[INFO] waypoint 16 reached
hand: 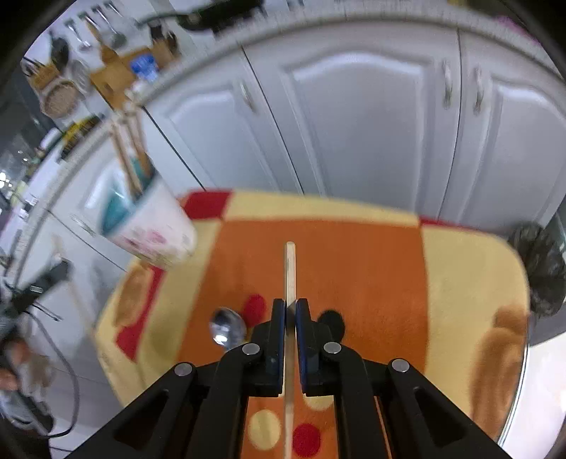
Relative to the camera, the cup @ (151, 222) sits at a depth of 22.7 cm.
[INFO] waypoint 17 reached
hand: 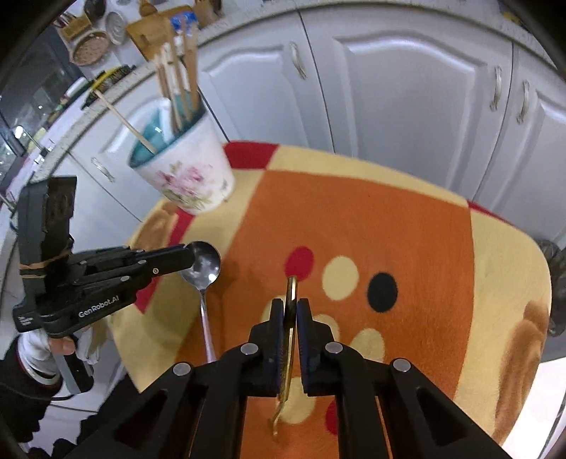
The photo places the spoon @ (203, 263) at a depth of 18.6 cm.
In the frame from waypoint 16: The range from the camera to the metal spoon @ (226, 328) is 19.2 cm.
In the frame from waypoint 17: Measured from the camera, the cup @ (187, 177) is 21.9 cm away.
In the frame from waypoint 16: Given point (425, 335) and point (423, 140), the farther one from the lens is point (423, 140).
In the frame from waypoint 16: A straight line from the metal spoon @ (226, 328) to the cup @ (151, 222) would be 15.4 cm long.
